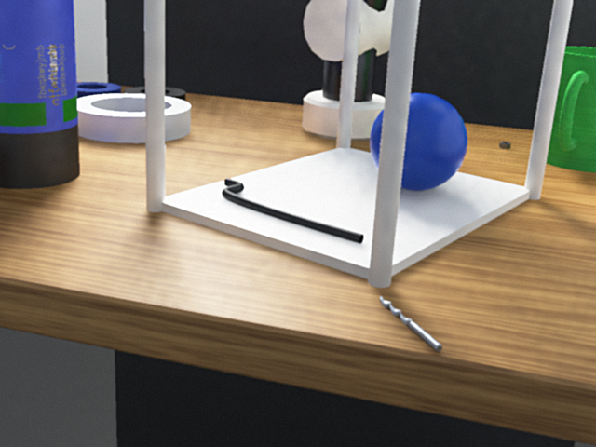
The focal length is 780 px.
[request] What distance separates the mug at pixel (x=583, y=126) from the camera (inches)? Answer in a sentence.
[reply] The camera is separated from the mug at pixel (x=583, y=126) by 26.5 inches.
[request] For this image, determine the depth of the ball at pixel (x=427, y=142). Report lengths in inches. Answer in a sentence.
[reply] From the viewpoint of this photo, the ball at pixel (x=427, y=142) is 21.0 inches away.
[request] In this image, is point (x=173, y=112) over 10 inches away from the camera? Yes or no?
[reply] yes
